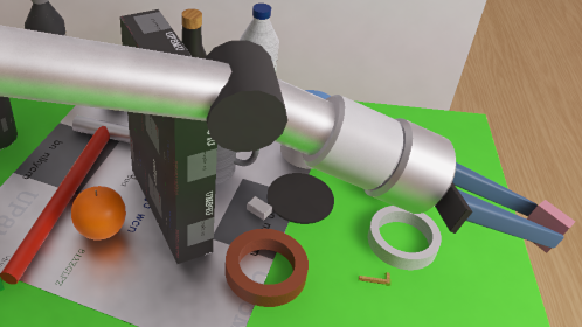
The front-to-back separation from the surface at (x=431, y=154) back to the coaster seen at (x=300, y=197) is 47.2 cm.
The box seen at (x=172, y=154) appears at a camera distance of 74.4 cm.
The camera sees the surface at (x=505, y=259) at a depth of 95.3 cm.
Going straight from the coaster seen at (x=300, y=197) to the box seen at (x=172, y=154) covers 29.4 cm.
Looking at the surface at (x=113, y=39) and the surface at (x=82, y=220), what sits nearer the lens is the surface at (x=82, y=220).
